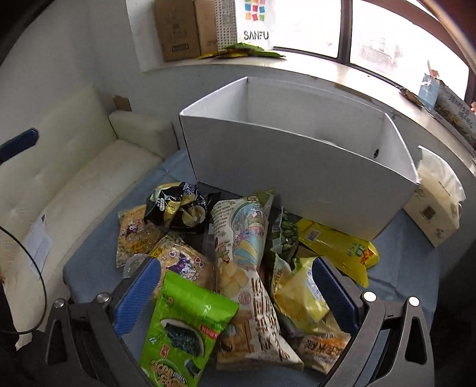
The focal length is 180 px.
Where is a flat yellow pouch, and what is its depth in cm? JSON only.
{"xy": [342, 247], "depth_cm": 18.7}
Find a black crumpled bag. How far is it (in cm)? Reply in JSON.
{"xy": [178, 205], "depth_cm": 20.0}
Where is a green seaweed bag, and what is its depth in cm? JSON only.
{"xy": [181, 330], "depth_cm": 12.6}
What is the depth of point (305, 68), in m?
0.348
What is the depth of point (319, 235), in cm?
20.5
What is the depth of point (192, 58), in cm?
54.5
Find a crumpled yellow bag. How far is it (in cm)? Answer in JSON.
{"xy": [303, 301], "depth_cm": 13.2}
